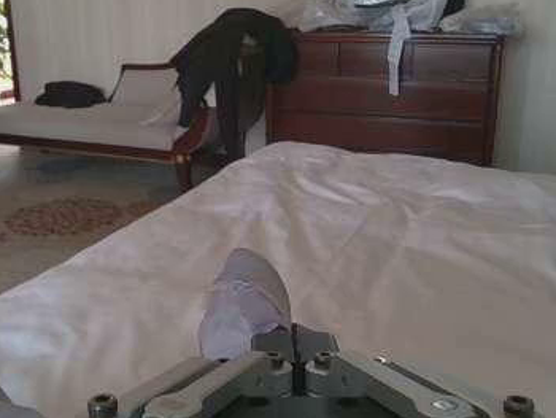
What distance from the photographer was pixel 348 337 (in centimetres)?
77.2

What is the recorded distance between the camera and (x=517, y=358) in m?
0.74

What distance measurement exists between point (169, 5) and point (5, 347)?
11.543ft

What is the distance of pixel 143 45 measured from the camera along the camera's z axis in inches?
160.04

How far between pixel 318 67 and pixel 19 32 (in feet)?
8.10

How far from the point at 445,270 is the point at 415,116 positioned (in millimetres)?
2212

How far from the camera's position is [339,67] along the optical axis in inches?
123.93

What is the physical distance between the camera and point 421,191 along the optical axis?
1398 mm

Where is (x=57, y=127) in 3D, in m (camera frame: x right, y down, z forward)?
(-1.293, -0.477, 3.597)

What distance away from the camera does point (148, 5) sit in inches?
156.42

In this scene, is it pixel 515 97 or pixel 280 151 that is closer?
pixel 280 151

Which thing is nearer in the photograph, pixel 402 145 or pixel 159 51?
pixel 402 145

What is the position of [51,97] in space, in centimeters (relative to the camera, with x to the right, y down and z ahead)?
(-154.1, -75.8, 415.9)

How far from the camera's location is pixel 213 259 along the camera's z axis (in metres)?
1.00

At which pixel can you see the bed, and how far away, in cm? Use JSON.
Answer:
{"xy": [520, 275], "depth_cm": 97.7}

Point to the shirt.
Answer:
(247,288)

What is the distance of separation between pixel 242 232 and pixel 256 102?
2265mm

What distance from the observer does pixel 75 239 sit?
2.84 m

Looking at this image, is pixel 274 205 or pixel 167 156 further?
pixel 167 156
